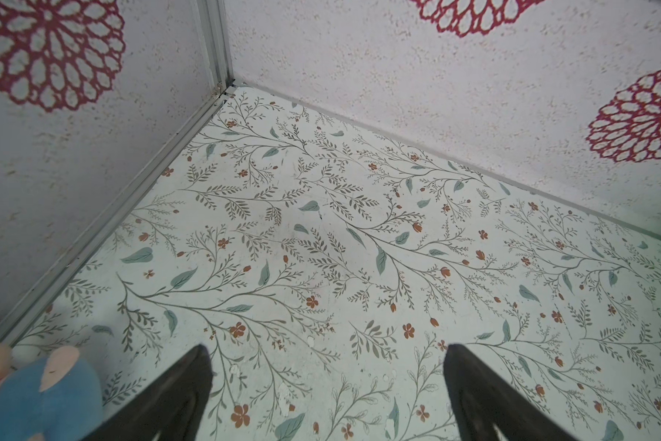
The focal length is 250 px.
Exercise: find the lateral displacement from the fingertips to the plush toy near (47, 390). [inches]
8.8 to the left
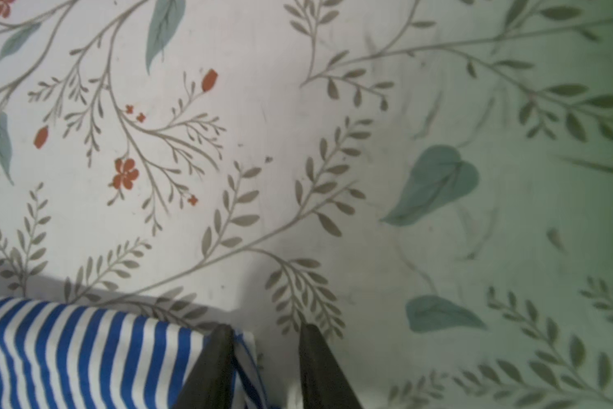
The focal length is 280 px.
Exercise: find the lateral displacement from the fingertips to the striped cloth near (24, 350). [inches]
4.0 to the left
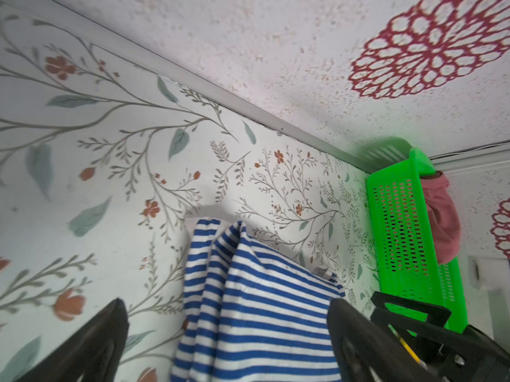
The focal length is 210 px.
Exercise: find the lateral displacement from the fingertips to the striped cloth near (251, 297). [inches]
0.5 to the right
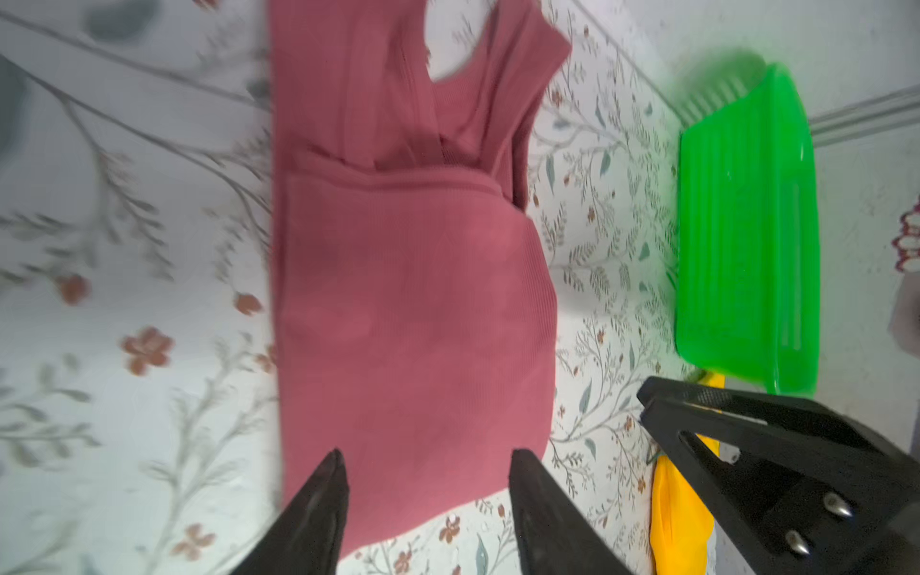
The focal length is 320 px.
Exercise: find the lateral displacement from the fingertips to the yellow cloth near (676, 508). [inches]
10.4 to the right
